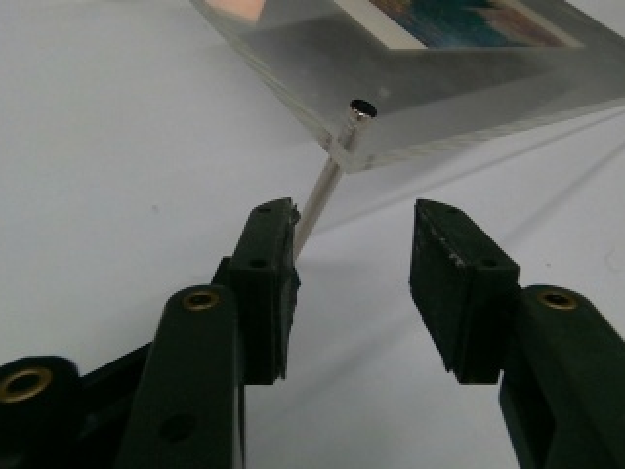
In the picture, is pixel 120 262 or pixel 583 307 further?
pixel 120 262

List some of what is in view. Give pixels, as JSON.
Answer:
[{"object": "thin clear peg", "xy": [327, 180]}]

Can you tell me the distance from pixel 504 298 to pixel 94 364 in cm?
11.6

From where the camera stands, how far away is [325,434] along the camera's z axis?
4.97 inches

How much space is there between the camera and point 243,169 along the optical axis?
187 millimetres

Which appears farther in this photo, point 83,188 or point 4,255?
point 83,188

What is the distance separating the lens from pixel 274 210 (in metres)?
0.099

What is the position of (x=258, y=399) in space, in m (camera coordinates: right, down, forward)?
(-0.016, 0.050, 0.129)

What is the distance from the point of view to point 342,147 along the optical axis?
114mm

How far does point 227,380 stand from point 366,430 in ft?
0.284

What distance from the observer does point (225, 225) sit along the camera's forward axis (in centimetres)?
16.7

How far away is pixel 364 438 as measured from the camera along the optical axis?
127mm

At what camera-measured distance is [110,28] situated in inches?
9.29

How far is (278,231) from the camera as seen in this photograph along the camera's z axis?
0.090 meters

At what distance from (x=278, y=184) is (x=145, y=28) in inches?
5.34

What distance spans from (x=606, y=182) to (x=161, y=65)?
24.6 centimetres

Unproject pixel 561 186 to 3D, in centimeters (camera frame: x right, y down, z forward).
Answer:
(12.9, -2.5, 21.5)

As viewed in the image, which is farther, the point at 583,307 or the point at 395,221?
the point at 395,221
